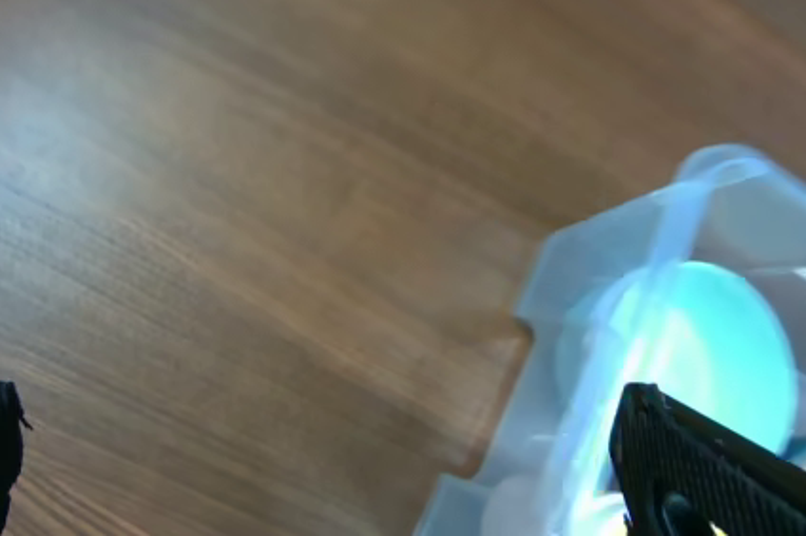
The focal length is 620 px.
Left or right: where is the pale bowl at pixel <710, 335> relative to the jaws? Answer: right
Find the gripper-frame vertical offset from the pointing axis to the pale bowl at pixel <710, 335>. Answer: 16.3 cm down
